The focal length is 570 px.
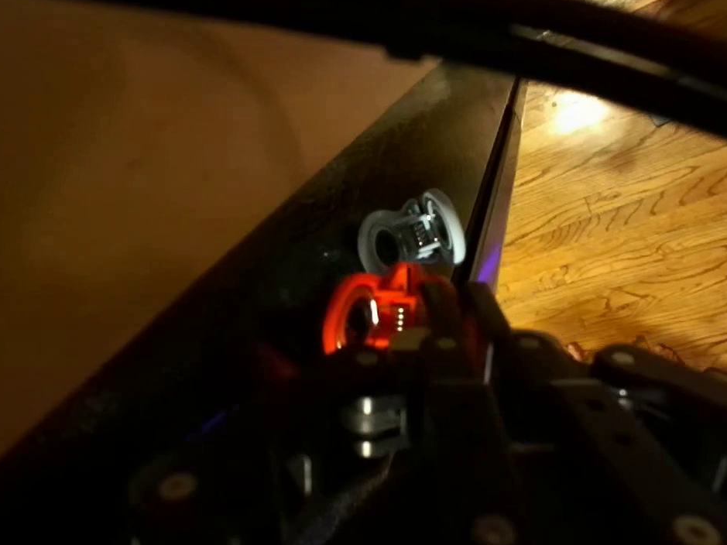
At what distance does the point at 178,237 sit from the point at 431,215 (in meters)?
0.148

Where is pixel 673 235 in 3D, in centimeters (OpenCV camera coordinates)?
(105.3, -12.5, 195.5)

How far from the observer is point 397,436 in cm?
12.6

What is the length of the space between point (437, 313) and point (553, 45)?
7.0cm

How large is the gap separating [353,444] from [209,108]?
3.53 inches

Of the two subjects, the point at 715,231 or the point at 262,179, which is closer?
the point at 262,179

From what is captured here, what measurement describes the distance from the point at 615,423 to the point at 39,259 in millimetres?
98

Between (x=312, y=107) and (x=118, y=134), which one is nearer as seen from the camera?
(x=118, y=134)

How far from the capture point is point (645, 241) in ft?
6.521

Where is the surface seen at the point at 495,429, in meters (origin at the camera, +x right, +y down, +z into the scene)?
(0.021, 0.025, 0.092)

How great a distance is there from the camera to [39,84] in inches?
4.00

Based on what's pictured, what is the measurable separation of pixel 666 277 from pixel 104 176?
2.213m

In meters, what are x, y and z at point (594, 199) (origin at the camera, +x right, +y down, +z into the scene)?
(0.800, -0.253, 1.982)

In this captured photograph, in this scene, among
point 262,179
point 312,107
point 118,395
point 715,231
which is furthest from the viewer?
point 715,231

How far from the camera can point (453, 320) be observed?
0.463 feet

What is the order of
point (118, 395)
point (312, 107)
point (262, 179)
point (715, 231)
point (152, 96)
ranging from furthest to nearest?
point (715, 231), point (312, 107), point (262, 179), point (152, 96), point (118, 395)

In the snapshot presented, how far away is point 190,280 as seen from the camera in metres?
0.121

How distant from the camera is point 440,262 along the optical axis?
10.22 inches

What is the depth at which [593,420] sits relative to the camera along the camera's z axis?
9.5 cm

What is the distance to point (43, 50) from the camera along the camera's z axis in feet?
0.344

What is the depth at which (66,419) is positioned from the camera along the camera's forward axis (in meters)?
0.089
